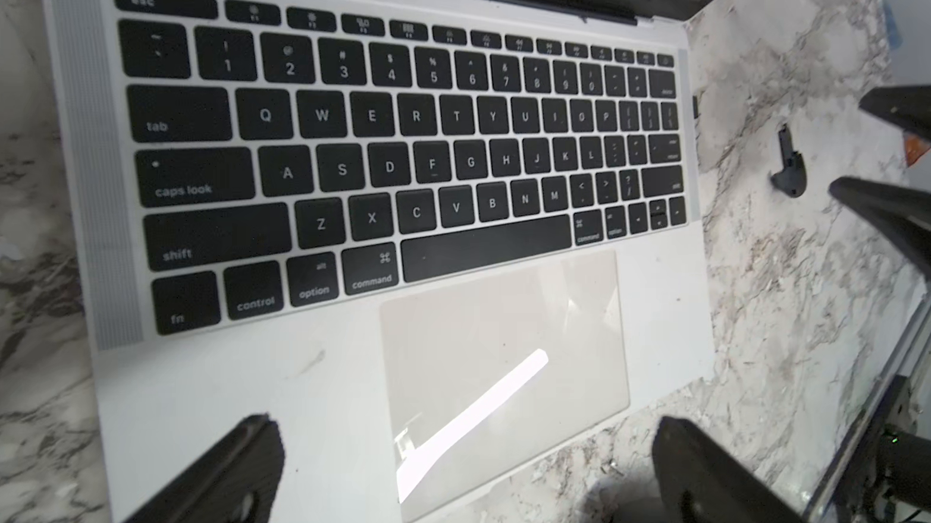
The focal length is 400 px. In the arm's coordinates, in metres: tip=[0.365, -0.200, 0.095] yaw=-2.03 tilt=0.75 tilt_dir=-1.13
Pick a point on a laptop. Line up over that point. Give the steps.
Laptop: pixel (371, 55)
Going straight down, the gripper lands at: (371, 361)
Gap right in the image: about -0.005 m
Gap up in the image: about 0.114 m
Image right, in the arm's axes = (cos(yaw), sin(yaw)) = (cos(-2.03), sin(-2.03)) = (-0.443, -0.896)
Image up, in the arm's axes = (-sin(yaw), cos(yaw)) = (0.896, -0.443)
Move = gap right * image right + gap up * image up = -0.005 * (-0.443, -0.896) + 0.114 * (0.896, -0.443) = (0.104, -0.046) m
Target = tip + move = (0.365, -0.200) + (0.104, -0.046) = (0.469, -0.246) m
Length of the move = sqrt(0.104^2 + (-0.046)^2) = 0.114 m
Already lined up (within 0.02 m)? 0.114 >= 0.02, so no
